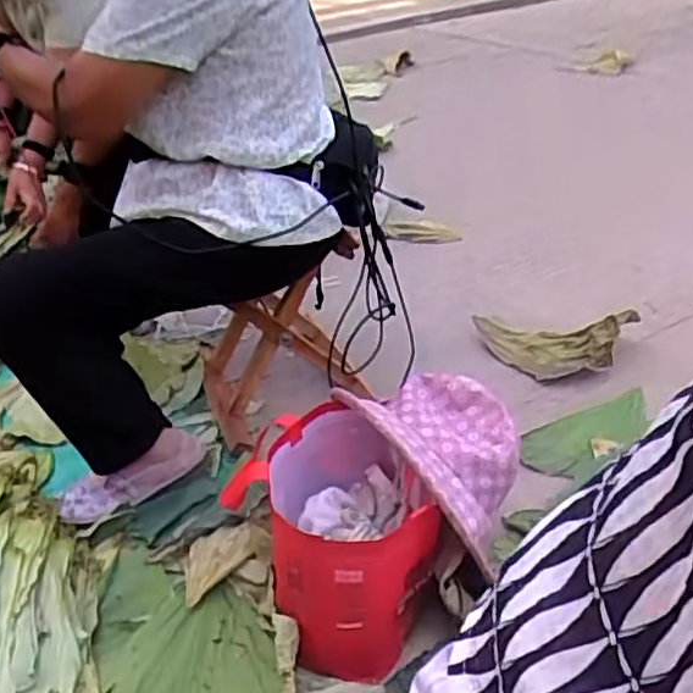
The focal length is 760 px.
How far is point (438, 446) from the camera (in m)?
0.840
